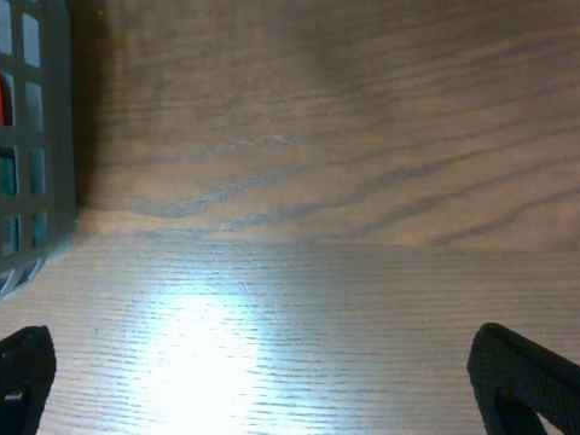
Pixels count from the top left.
**Does the surface at x=540, y=372 sit beyond the 40 millimeters mark from the camera?**
Yes

**From where this photo was taken, how far away is the surface at x=521, y=184?**
232 millimeters

**Give me the depth of the surface at x=430, y=126.**
234 millimeters

